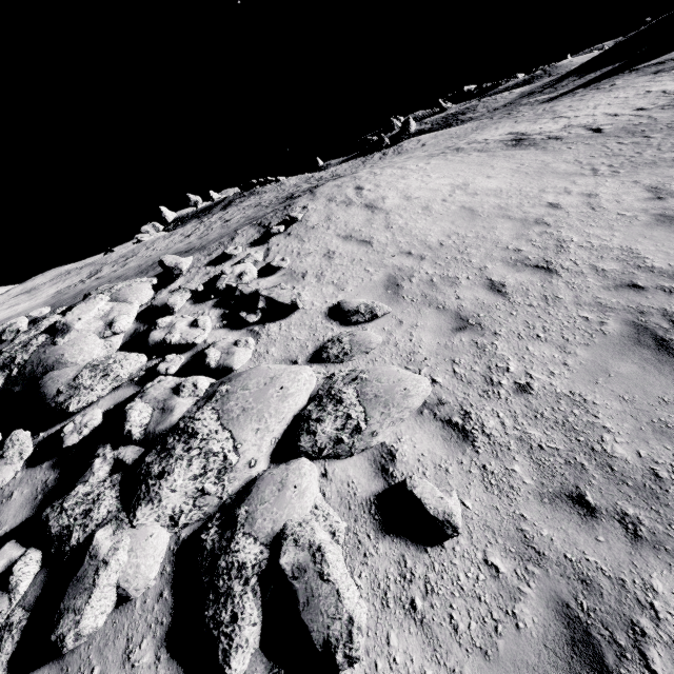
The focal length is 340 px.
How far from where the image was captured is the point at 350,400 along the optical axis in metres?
4.75

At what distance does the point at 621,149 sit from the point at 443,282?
1022cm

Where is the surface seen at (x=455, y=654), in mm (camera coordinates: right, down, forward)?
(1005, 2694, 2859)

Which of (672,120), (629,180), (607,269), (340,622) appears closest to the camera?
(340,622)

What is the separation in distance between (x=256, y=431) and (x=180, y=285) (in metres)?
5.39

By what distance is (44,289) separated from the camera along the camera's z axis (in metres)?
21.5

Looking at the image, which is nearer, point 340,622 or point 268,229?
point 340,622

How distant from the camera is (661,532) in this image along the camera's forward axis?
3.09m

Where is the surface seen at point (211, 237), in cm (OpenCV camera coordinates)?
(-618, -489, 1655)

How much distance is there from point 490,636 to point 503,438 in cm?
199

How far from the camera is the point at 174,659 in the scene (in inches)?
126

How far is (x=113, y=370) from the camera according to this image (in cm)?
629

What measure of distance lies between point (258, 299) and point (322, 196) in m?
7.46

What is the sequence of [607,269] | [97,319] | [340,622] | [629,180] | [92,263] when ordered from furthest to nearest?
[92,263] → [629,180] → [97,319] → [607,269] → [340,622]

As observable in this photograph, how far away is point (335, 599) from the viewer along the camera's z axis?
3.06 m

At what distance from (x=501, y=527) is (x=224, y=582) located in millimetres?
2904

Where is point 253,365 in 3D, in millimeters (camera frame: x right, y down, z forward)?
(-1512, 523, 6086)

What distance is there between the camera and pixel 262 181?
4328 centimetres

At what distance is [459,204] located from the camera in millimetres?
9883

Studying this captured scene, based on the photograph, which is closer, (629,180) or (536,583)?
(536,583)

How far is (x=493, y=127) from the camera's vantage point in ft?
88.0

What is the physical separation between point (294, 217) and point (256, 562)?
31.1ft

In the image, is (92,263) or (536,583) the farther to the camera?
(92,263)
